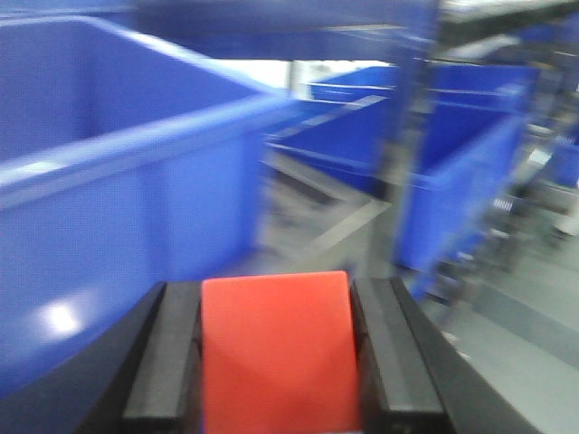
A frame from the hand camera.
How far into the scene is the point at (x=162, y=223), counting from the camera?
Looks like 33.8 cm.
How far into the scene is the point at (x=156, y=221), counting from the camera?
Looks like 33.3 cm.
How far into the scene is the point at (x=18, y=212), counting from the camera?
Looks like 25.2 cm.
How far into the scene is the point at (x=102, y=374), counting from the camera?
Looks like 7.7 cm.
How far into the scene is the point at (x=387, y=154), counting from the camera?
Looks like 56.8 cm.
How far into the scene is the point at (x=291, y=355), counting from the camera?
Looks like 10.3 cm.
